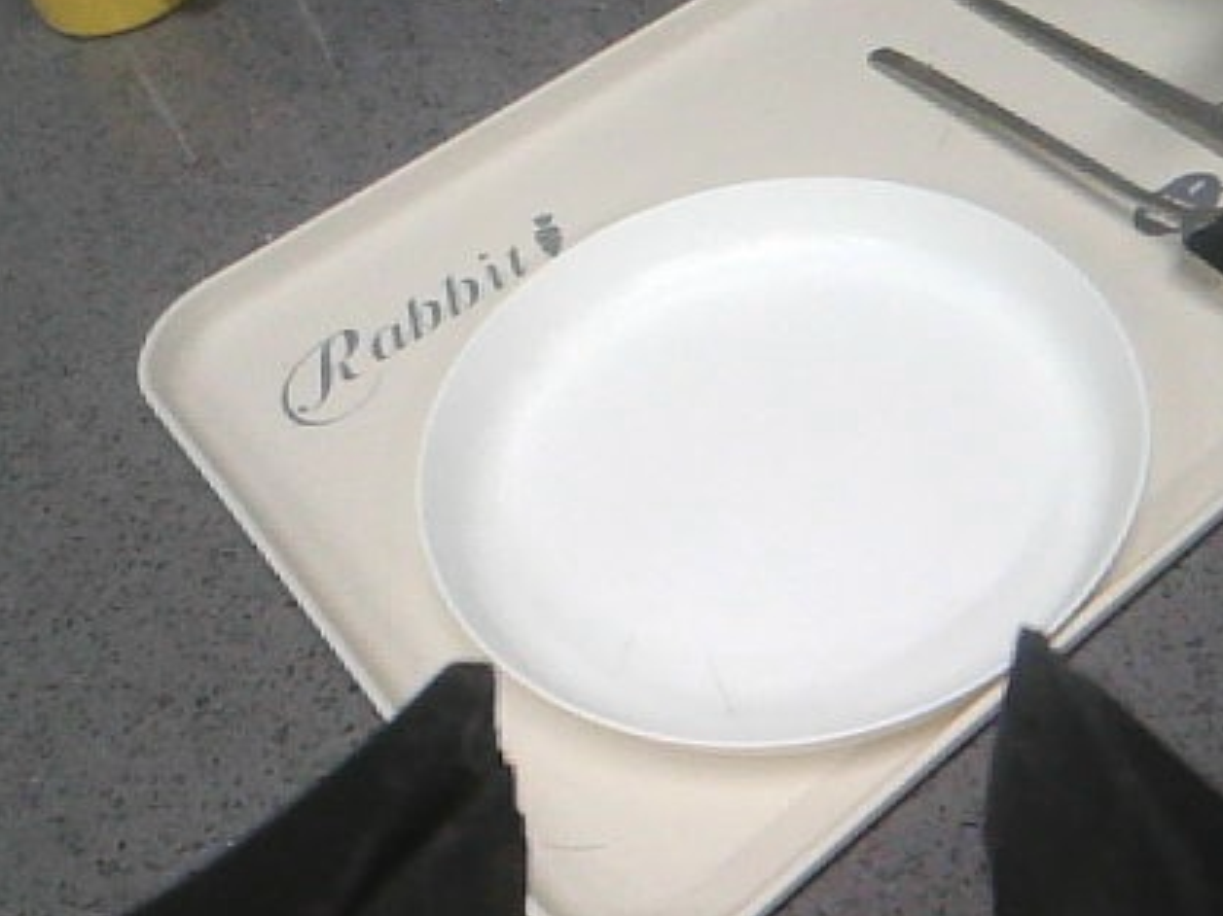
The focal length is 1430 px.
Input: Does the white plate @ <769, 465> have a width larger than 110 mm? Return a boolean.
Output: true
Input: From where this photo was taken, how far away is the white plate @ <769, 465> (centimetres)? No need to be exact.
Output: 37 cm, roughly.
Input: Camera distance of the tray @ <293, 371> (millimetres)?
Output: 423 mm.
